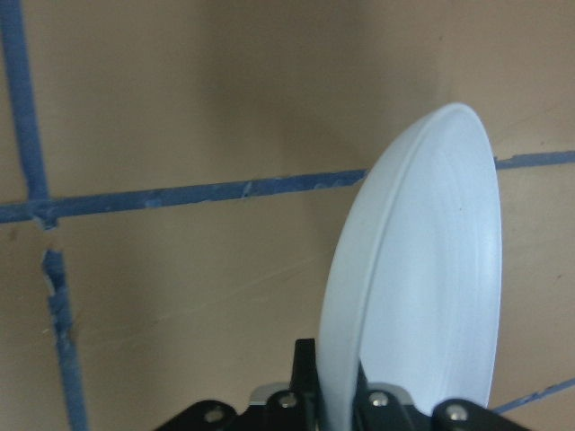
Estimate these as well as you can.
Pixel (x=270, y=203) and pixel (x=139, y=150): which is further from the camera?
Answer: pixel (x=270, y=203)
please estimate depth for pixel (x=202, y=30)
[cm] Digits only.
Answer: 21.2
What is the direct line distance between pixel (x=202, y=30) and pixel (x=139, y=150)? [cm] Digits only.
Answer: 6.9
Please estimate how far pixel (x=272, y=324) lies from pixel (x=403, y=66). [cm] Digits only.
Answer: 18.4
